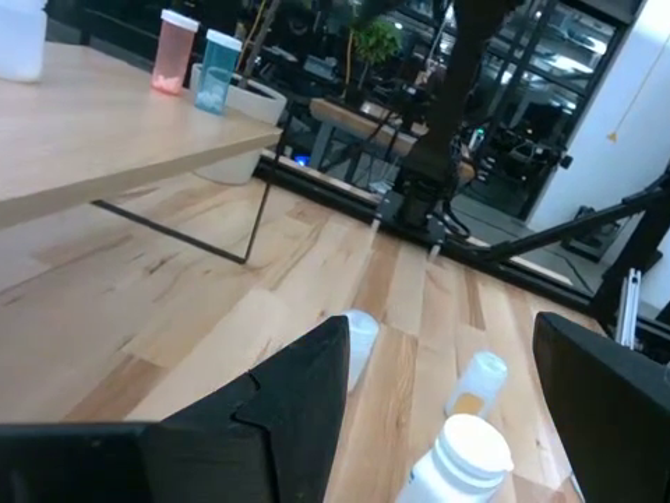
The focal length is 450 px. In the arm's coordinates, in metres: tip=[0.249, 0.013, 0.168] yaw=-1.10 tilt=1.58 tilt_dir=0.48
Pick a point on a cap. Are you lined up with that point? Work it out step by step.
Cap: pixel (182, 21)
Going straight down, the gripper lands: below the picture
Offset right in the picture ≈ -0.212 m
Offset up in the picture ≈ 0.295 m
Picture right, in the arm's axes = (cos(yaw), sin(yaw)) = (cos(-1.10), sin(-1.10)) = (0.454, -0.891)
Picture up, in the arm's axes = (-sin(yaw), cos(yaw)) = (0.891, 0.454)
Move = offset right × picture right + offset up × picture up = -0.212 × (0.454, -0.891) + 0.295 × (0.891, 0.454) = (0.167, 0.323) m
New position = tip + move = (0.249, 0.013) + (0.167, 0.323) = (0.416, 0.336) m
Distance to move = √(0.167² + 0.323²) = 0.364 m
Lined up (within 0.02 m)? 0.364 ≥ 0.02, so no
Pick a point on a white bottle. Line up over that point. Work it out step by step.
White bottle: pixel (458, 474)
Going straight down, the gripper lands: below the picture
Offset right in the picture ≈ 0.067 m
Offset up in the picture ≈ 0.080 m
Picture right, in the arm's axes = (cos(yaw), sin(yaw)) = (cos(-1.10), sin(-1.10)) = (0.454, -0.891)
Picture up, in the arm's axes = (-sin(yaw), cos(yaw)) = (0.891, 0.454)
Move = offset right × picture right + offset up × picture up = 0.067 × (0.454, -0.891) + 0.080 × (0.891, 0.454) = (0.102, -0.023) m
New position = tip + move = (0.249, 0.013) + (0.102, -0.023) = (0.351, -0.010) m
Distance to move = √(0.102² + (-0.023)²) = 0.105 m
Already lined up (within 0.02 m)? 0.105 ≥ 0.02, so no
